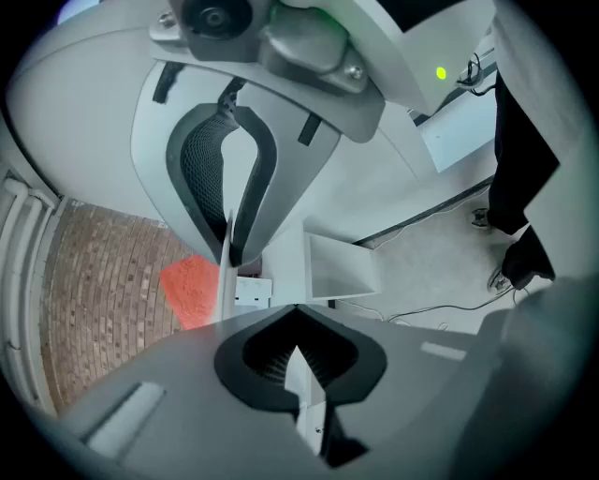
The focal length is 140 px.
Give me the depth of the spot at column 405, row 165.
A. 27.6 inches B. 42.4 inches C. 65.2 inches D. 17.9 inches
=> D. 17.9 inches
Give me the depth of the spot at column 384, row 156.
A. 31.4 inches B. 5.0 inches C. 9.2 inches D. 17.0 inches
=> D. 17.0 inches
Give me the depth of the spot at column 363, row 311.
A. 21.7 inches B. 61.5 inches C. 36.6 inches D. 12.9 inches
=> C. 36.6 inches
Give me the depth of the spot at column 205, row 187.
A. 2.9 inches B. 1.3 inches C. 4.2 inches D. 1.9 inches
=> A. 2.9 inches
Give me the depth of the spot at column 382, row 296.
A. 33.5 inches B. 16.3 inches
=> A. 33.5 inches
